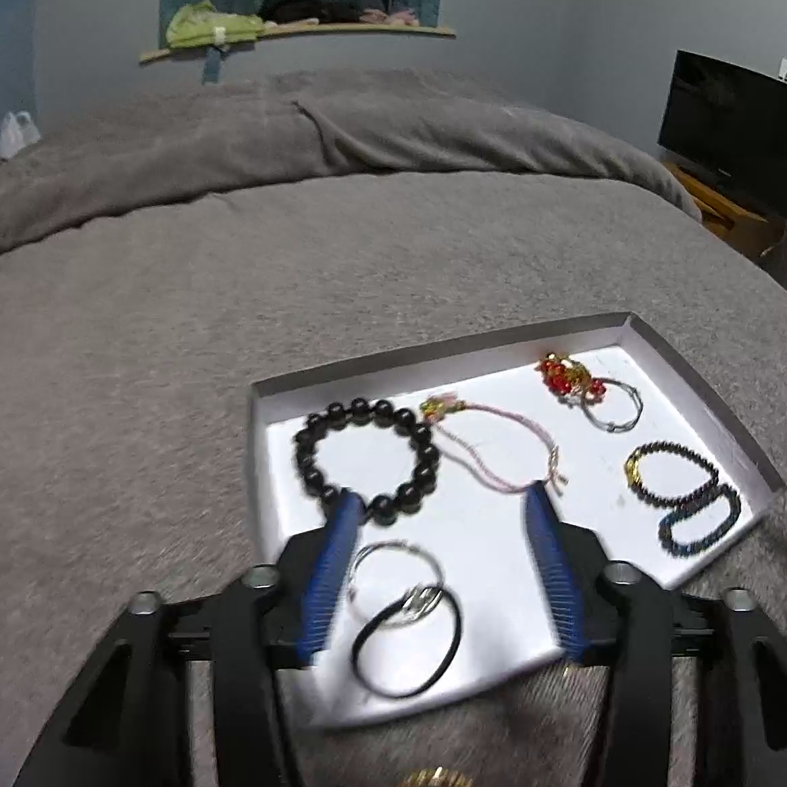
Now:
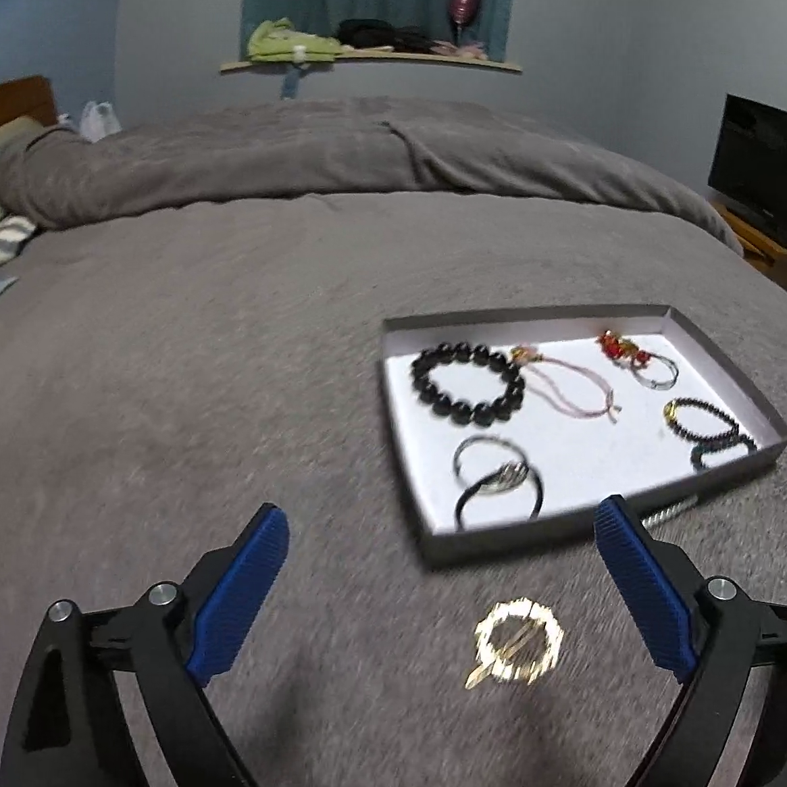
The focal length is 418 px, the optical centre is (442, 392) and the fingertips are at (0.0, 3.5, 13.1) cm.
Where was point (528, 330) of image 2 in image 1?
[446, 368]
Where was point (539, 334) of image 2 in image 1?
[461, 370]
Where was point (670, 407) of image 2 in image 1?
[633, 461]
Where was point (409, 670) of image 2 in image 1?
out of view
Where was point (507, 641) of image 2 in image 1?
out of view
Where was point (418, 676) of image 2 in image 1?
out of view
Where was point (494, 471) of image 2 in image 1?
[397, 600]
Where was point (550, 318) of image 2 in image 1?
[473, 349]
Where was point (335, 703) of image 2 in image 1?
out of view
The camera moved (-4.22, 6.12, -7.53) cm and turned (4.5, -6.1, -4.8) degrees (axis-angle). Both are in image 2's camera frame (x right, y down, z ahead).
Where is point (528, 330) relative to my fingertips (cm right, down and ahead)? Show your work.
Same point in image 1: (446, 368)
Lens distortion: small
Corrected for the turn = (446, 368) rotated by (-4.5, 6.1, 4.8) degrees = (491, 403)
Disparity in y = 403 - 330 = 73 px
Pixels from centre = 403 - 392 = 11 px
Depth = (focal length * move down - pixels from centre * move ahead) / disparity = (418 * 6.12 - 11 * (-7.53)) / 73 = (2558.16 - (-82.83)) / 73 = 2640.99 / 73 = 36.2 cm
Right of the camera: about 7.6 cm
Down from the camera: about -5.5 cm
Offset = (right, down, depth) - fingertips = (7.6, -5.5, 36.2) - (0.0, 3.5, 13.1) = (7.6, -9.0, 23.1) cm
Between the fingers? no
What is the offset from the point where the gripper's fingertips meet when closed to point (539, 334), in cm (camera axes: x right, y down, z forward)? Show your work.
Same point in image 1: (461, 370)
Lens distortion: small
Corrected for the turn = (461, 370) rotated by (-4.5, 6.1, 4.8) degrees = (506, 406)
Disparity in y = 406 - 334 = 72 px
Pixels from centre = 406 - 392 = 14 px
Depth = (focal length * move down - pixels from centre * move ahead) / disparity = (418 * 6.12 - 14 * (-7.53)) / 72 = (2558.16 - (-105.42)) / 72 = 2663.58 / 72 = 37.0 cm
Right of the camera: about 8.7 cm
Down from the camera: about -5.3 cm
Offset = (right, down, depth) - fingertips = (8.7, -5.3, 37.0) - (0.0, 3.5, 13.1) = (8.7, -8.8, 23.9) cm
Between the fingers? no
